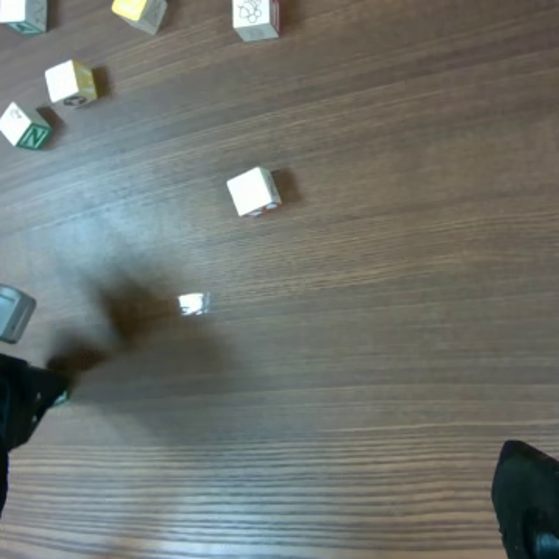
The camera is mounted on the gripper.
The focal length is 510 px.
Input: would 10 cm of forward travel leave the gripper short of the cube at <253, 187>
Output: yes
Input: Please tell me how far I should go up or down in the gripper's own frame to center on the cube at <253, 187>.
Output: down: 3.0 cm
